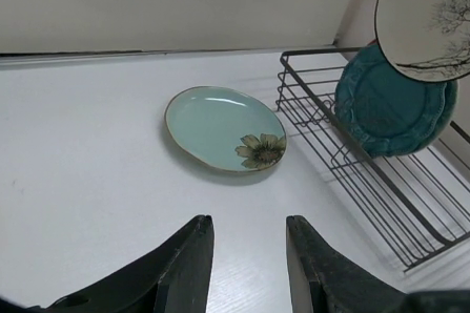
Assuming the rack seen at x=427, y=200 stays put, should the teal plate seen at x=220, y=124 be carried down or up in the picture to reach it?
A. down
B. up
A. down
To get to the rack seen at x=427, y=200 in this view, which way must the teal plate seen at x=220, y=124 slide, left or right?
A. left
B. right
B. right
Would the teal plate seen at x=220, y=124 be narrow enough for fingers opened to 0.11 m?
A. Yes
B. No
B. No
